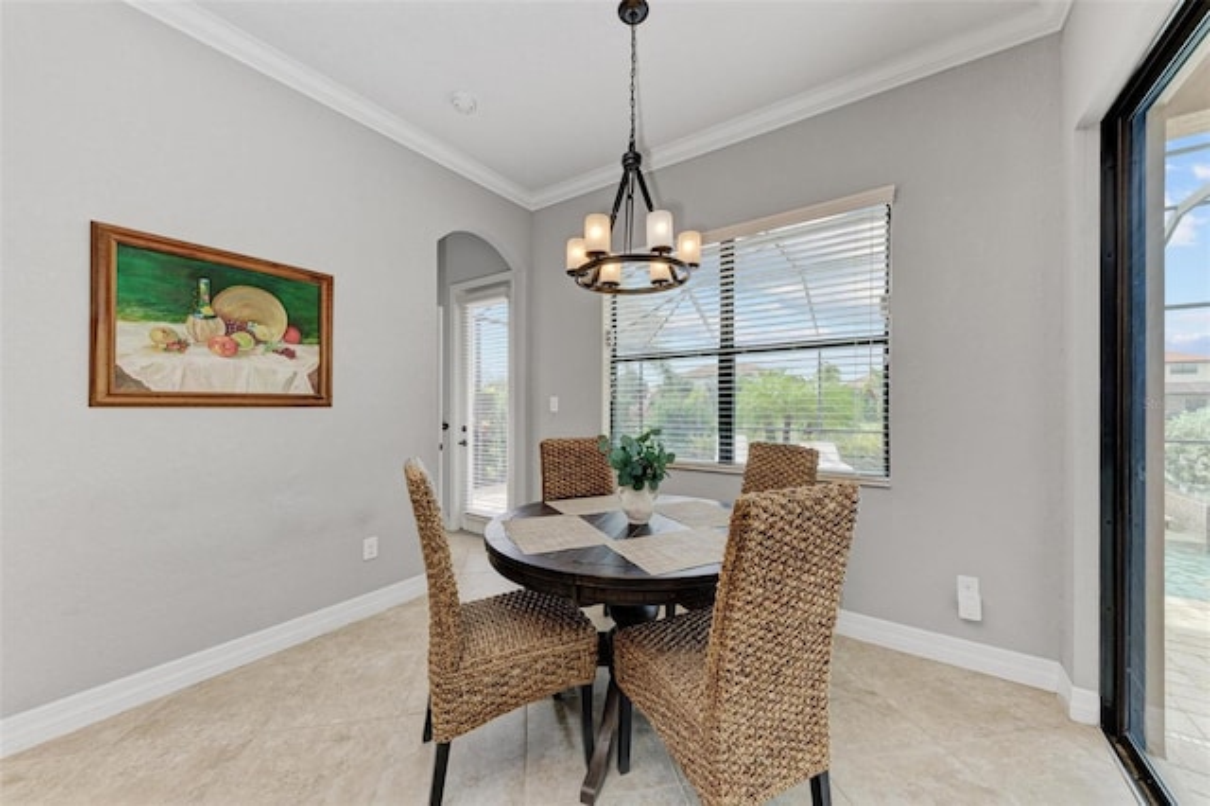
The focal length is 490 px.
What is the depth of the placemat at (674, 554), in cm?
158.0
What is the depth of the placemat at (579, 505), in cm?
227.1
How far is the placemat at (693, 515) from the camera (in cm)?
204.9
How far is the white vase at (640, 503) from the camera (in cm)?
187.4
